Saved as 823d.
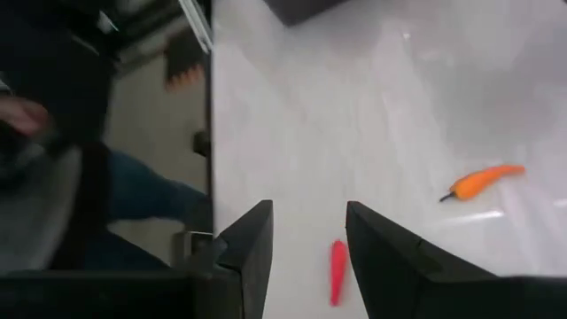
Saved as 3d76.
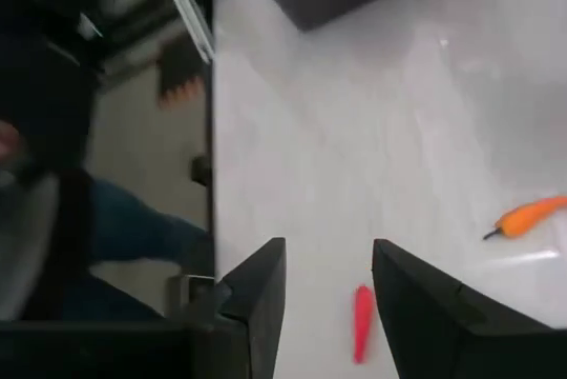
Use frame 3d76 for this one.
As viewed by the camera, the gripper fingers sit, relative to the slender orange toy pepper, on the left.
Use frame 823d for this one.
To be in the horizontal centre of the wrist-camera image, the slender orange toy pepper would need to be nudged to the left.
